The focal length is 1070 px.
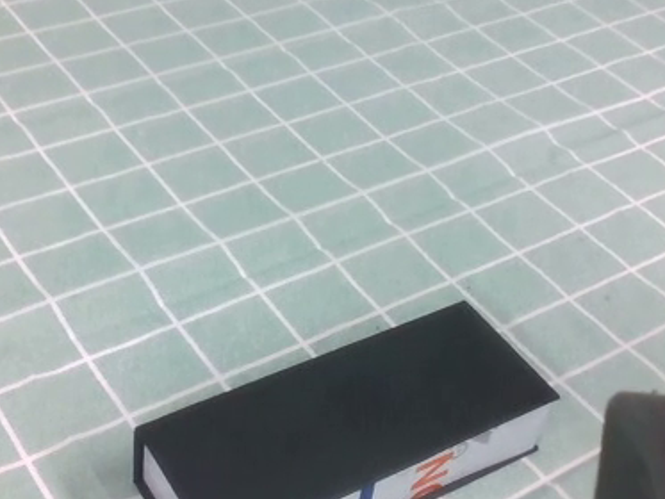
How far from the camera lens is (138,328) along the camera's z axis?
20.65 inches

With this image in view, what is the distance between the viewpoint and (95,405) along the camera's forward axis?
0.487m

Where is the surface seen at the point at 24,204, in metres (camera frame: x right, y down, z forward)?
(-0.170, -0.025, 0.586)

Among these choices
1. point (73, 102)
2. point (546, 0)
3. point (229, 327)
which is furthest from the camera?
point (546, 0)

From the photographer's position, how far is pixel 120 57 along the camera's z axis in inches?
27.77

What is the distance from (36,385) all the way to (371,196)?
0.746ft

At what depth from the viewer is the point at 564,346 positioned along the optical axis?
54.9cm

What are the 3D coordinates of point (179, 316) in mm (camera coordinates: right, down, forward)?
(-77, 33, 534)

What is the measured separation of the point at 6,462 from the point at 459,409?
0.638 feet

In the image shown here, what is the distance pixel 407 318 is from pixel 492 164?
5.95 inches

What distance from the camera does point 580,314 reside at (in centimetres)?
56.7

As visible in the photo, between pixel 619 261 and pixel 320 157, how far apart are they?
182mm

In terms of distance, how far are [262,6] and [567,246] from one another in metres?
0.303

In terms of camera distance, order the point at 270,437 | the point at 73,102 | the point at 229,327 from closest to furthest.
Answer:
1. the point at 270,437
2. the point at 229,327
3. the point at 73,102

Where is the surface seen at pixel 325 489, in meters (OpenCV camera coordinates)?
(-0.003, 0.092, 0.415)

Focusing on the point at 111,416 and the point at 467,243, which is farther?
the point at 467,243

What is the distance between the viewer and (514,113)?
706mm

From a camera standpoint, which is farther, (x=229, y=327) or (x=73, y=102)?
(x=73, y=102)

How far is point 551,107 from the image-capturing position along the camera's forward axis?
2.351 feet

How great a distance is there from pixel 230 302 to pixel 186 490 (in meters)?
0.150

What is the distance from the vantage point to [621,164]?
2.214 feet

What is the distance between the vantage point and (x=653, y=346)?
55.6 centimetres

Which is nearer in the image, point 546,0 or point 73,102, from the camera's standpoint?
point 73,102
